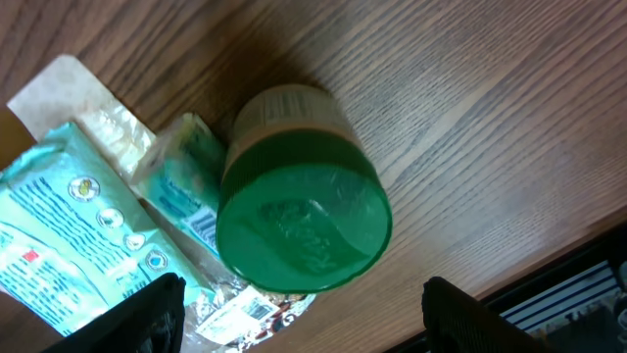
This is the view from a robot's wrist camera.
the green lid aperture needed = 6.0 cm
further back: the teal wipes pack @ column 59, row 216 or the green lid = the teal wipes pack
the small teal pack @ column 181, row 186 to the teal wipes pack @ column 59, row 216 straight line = 7.3 cm
